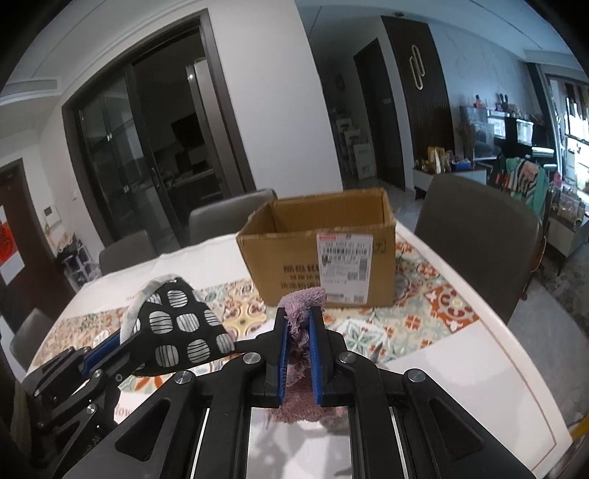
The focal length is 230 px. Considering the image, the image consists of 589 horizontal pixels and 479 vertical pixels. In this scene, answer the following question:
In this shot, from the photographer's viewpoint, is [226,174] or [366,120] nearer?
[226,174]

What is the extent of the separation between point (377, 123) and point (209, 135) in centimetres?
246.8

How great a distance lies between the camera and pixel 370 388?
0.198 ft

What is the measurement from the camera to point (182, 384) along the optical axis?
0.058 meters

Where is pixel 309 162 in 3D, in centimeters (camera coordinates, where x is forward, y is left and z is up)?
(142.2, -7.6, 60.7)

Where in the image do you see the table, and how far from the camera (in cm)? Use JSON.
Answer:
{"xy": [460, 372], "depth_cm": 20.4}

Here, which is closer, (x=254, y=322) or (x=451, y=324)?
(x=451, y=324)

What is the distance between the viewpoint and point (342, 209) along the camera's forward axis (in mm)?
411

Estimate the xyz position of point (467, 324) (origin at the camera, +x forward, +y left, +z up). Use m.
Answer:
(0.258, -0.255, -0.106)

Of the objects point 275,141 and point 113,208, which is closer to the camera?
point 275,141

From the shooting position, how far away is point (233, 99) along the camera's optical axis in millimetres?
1158

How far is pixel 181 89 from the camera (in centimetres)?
247.9

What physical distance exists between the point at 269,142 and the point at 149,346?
1445mm

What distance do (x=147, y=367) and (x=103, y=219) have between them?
2.198m

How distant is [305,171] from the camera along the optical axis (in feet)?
4.762

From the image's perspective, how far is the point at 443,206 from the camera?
1.522 feet

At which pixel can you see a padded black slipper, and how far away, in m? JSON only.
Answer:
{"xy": [177, 324], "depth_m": 0.147}

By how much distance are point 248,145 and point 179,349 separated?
1432mm

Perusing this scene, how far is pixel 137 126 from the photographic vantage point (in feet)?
3.910
